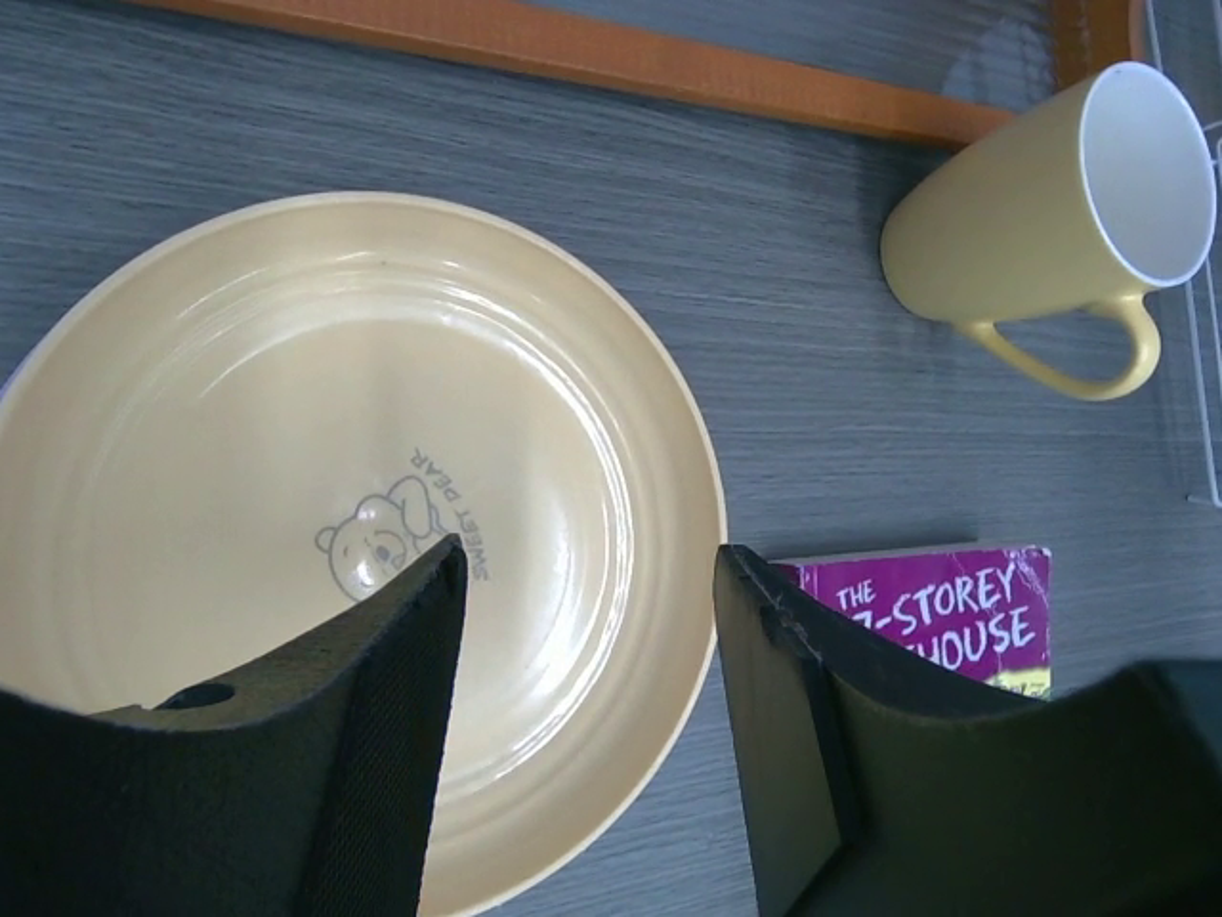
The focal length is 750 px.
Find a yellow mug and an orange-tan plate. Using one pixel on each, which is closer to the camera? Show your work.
Yellow mug: pixel (1083, 205), depth ≈ 24.7 cm
Orange-tan plate: pixel (325, 383), depth ≈ 21.6 cm
Depths: 21.6 < 24.7
Answer: orange-tan plate
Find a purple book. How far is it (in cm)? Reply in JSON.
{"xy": [965, 606], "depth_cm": 31.6}
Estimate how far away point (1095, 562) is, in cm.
39.6
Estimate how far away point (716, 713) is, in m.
0.291
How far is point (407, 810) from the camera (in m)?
0.100
